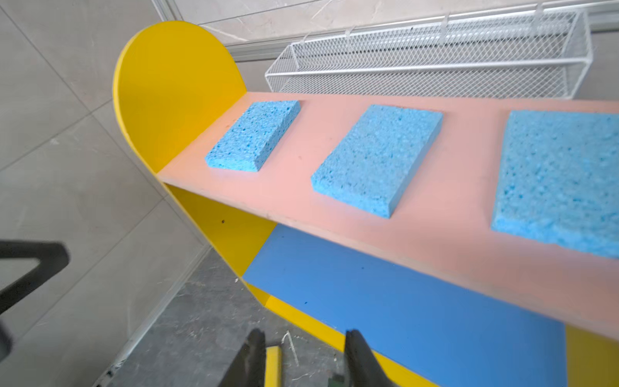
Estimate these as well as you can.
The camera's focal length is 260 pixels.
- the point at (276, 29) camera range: 545 millimeters.
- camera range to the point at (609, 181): 165 millimeters.
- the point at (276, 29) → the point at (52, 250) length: 532 millimeters.
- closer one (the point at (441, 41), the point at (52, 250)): The point at (52, 250).
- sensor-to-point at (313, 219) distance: 226 millimeters.
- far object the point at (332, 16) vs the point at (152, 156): The point at (332, 16).
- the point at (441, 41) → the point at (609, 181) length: 311 millimeters.
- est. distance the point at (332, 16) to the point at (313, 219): 409 millimeters.
